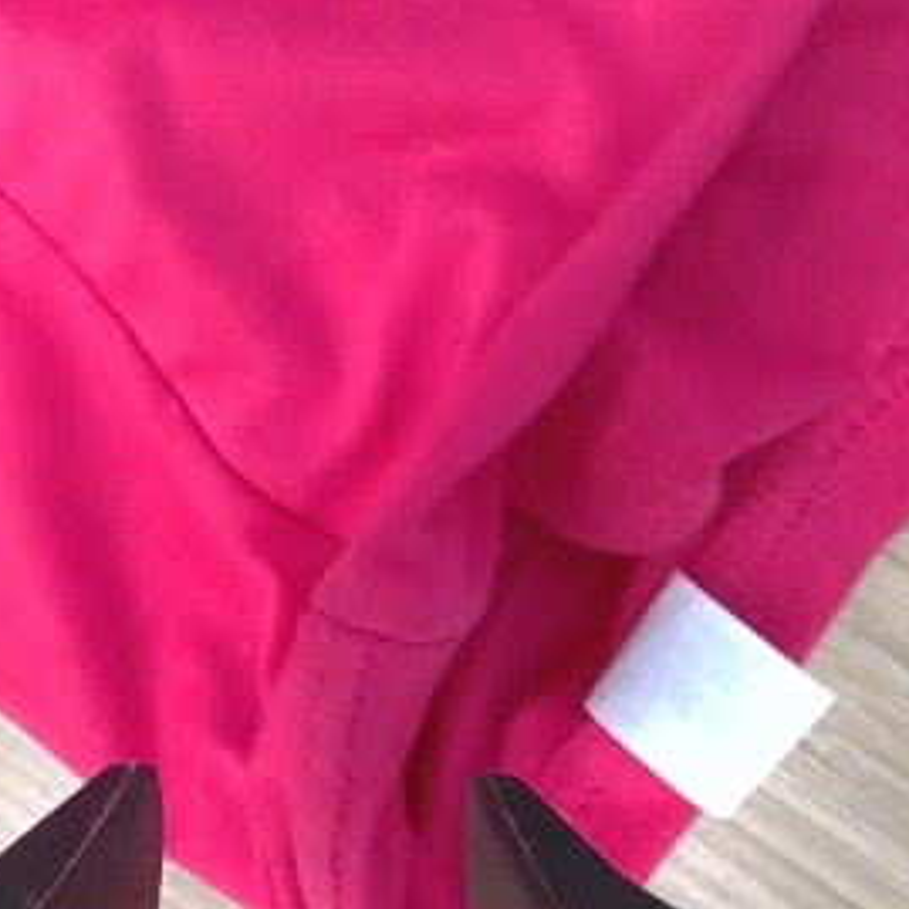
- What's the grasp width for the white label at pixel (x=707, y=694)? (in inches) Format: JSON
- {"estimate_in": 1.1}
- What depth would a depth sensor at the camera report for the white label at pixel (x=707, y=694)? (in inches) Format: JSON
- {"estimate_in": 7.6}
